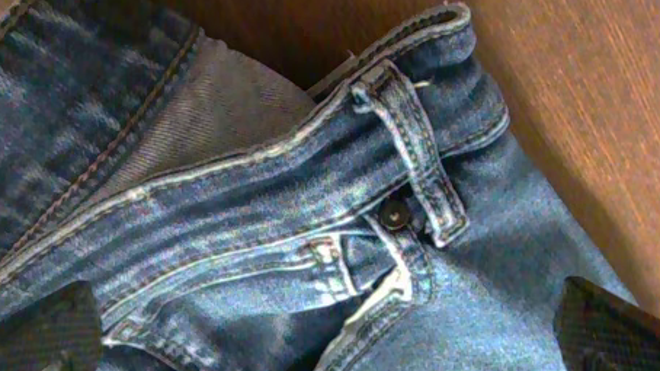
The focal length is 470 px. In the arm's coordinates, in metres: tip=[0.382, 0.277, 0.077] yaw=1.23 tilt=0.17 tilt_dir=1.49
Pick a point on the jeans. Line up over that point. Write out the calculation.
Jeans: pixel (324, 240)
Going straight down, the gripper lands at: (304, 197)
Gap right in the image: about 0.006 m
Gap up in the image: about -0.017 m
Image right, in the arm's axes = (cos(yaw), sin(yaw)) = (cos(1.23), sin(1.23)) = (0.334, 0.942)
Image up, in the arm's axes = (-sin(yaw), cos(yaw)) = (-0.942, 0.334)
Move = gap right * image right + gap up * image up = 0.006 * (0.334, 0.942) + (-0.017) * (-0.942, 0.334) = (0.018, 0.000) m
Goal = tip + move = (0.382, 0.277) + (0.018, 0.000) = (0.400, 0.277) m
Length of the move = sqrt(0.018^2 + 0.000^2) = 0.018 m
Already lined up (within 0.02 m)? 0.018 < 0.02, so yes
